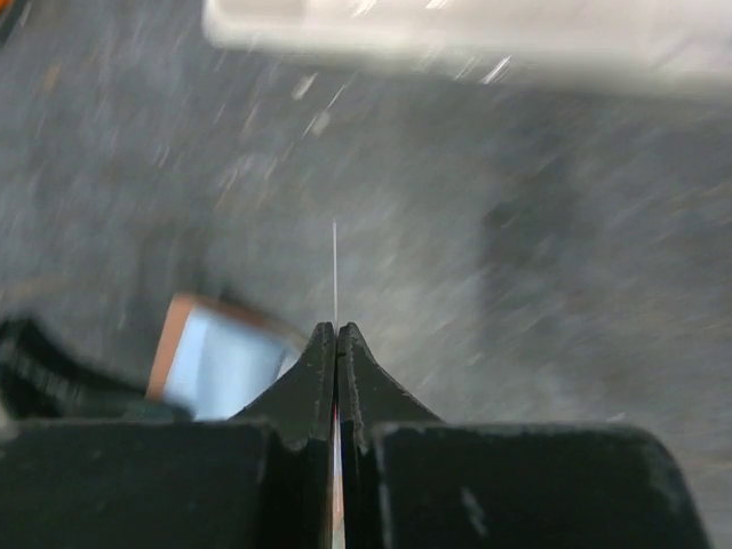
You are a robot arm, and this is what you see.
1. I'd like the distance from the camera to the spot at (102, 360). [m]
0.387 m
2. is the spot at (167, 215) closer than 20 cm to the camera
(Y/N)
N
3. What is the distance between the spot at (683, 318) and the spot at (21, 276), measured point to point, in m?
0.485 m
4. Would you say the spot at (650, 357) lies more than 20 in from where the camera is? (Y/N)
N
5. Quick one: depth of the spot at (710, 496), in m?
0.235 m
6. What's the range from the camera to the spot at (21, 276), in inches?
16.4 in
